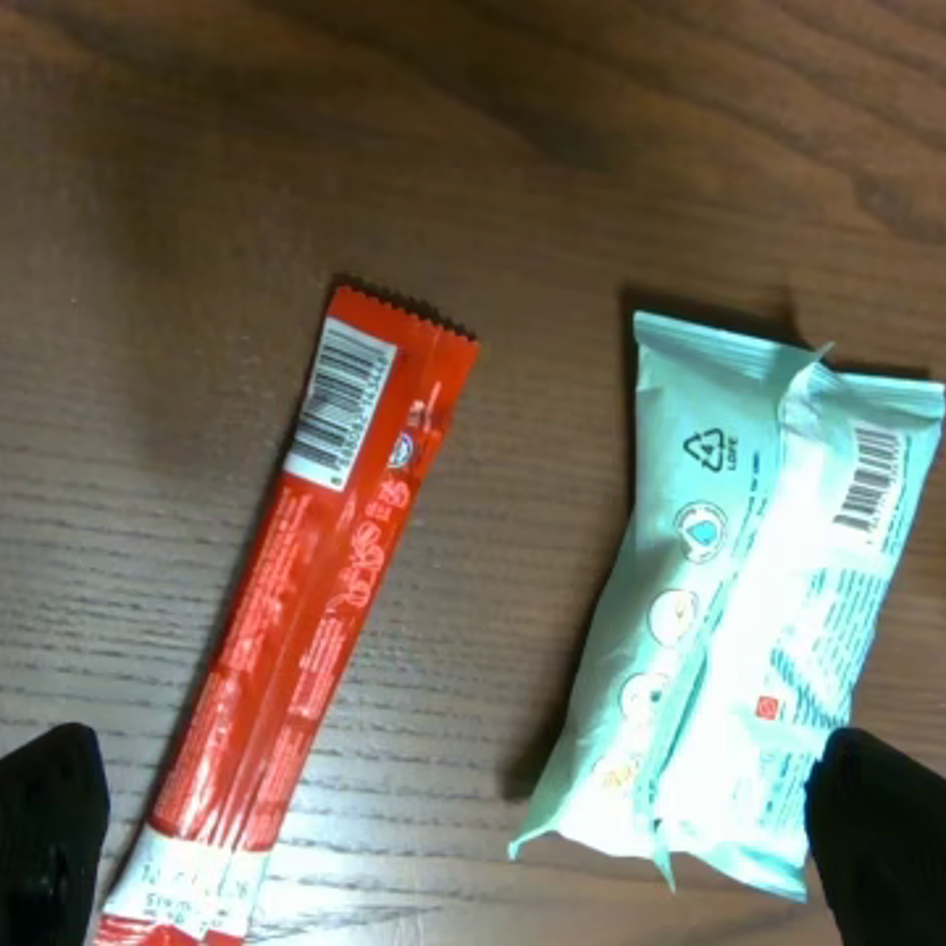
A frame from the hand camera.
Wiping the photo from its right edge toward its left edge, which gets reached sooner, the pale green pack at pixel (787,448) or the red stick pack at pixel (395,358)?
Answer:
the pale green pack
In a mirror-image copy of the picture, is the pale green pack at pixel (787,448) farther right than the red stick pack at pixel (395,358)?
Answer:
no
